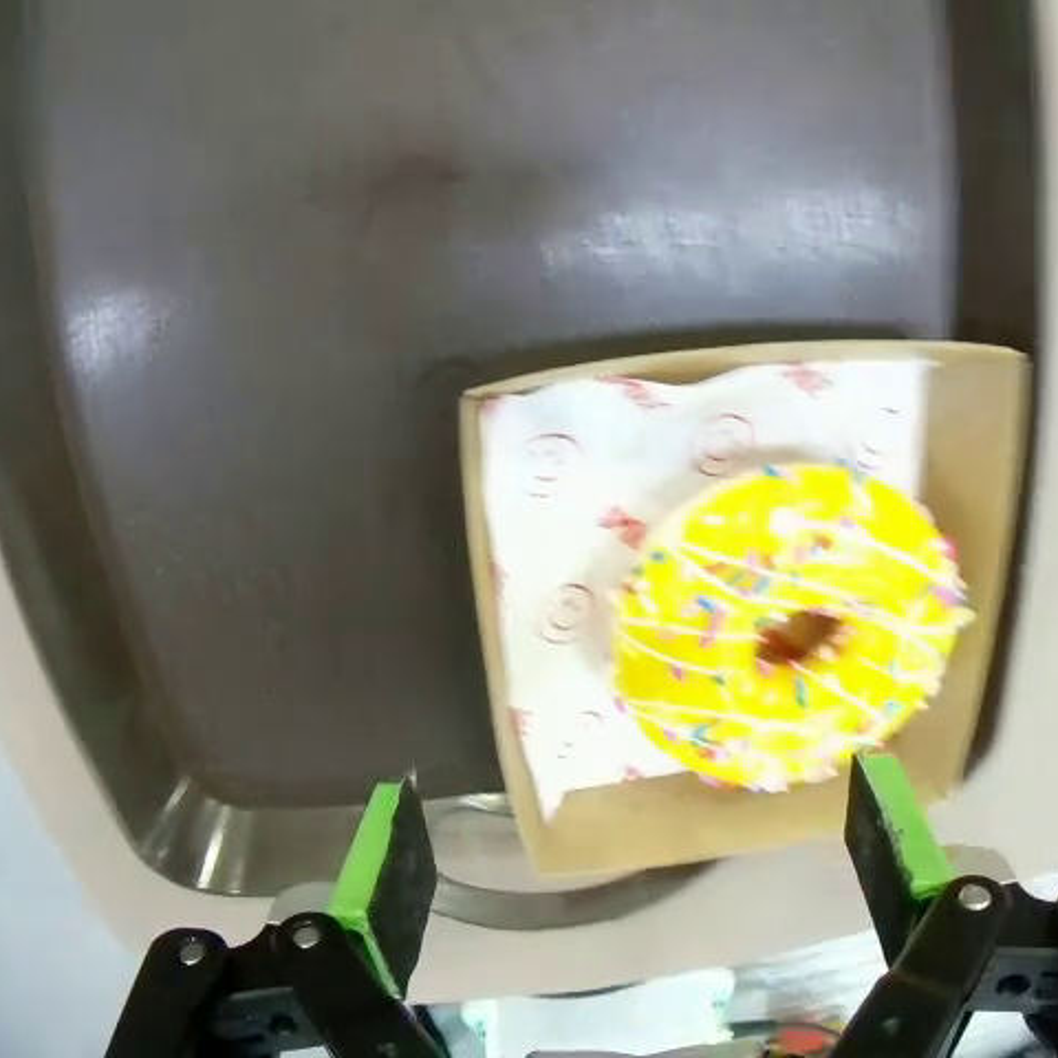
Looking at the picture, what's the actual width of the yellow donut at (790, 629)?
A. 5.0 centimetres
B. 1.5 centimetres
C. 2.7 centimetres
D. 9.1 centimetres
=> D
Give the depth of the yellow donut at (790, 629) relative to the camera.
A. 19.7 centimetres
B. 40.0 centimetres
C. 81.1 centimetres
=> A
